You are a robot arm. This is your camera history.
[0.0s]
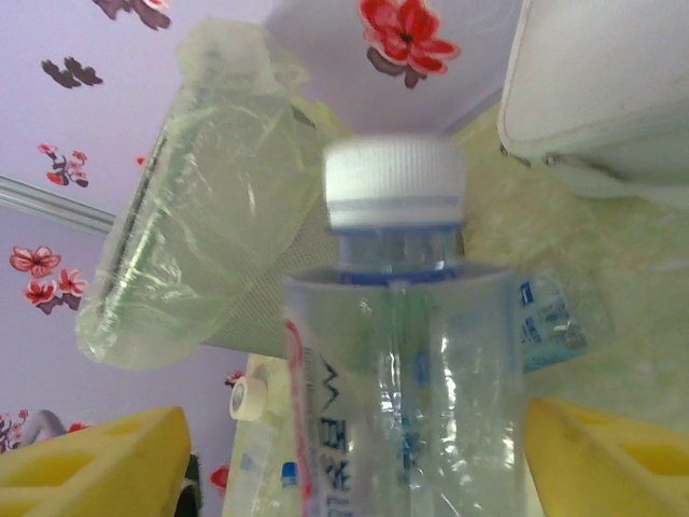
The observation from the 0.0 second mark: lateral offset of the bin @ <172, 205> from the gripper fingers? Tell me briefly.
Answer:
About 103 mm left, I think.
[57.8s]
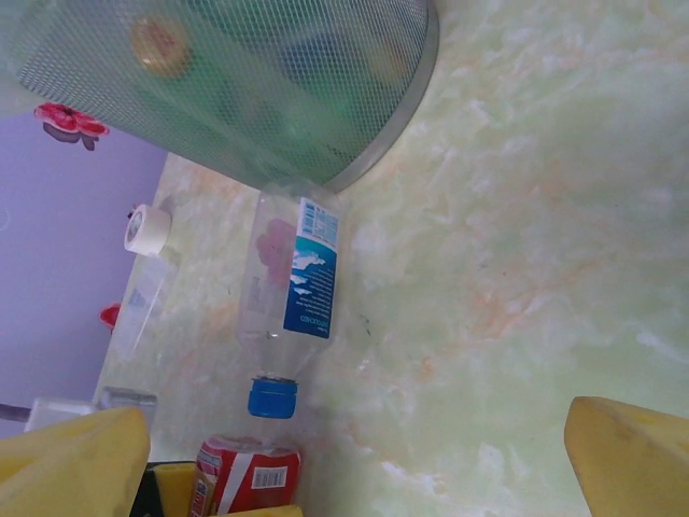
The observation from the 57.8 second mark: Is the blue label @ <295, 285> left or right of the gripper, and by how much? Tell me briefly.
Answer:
Close to 35 mm left.
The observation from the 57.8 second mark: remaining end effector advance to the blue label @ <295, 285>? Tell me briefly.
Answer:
It's 166 mm.
